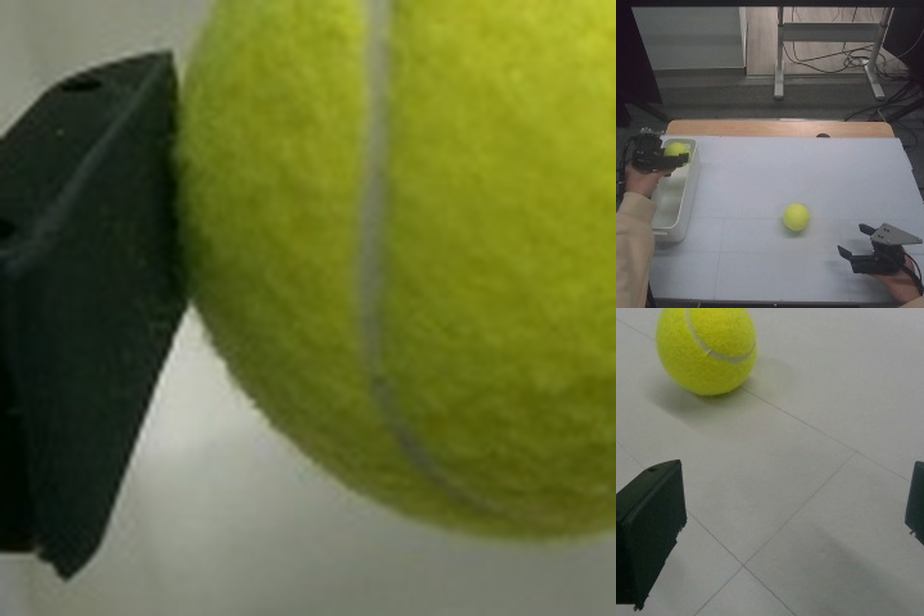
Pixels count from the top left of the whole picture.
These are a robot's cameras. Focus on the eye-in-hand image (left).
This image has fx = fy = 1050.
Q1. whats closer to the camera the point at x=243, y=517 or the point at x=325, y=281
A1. point at x=325, y=281

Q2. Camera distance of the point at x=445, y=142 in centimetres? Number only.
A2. 8

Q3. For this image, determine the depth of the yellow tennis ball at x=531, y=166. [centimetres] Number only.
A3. 8

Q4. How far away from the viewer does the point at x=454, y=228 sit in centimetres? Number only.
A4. 8

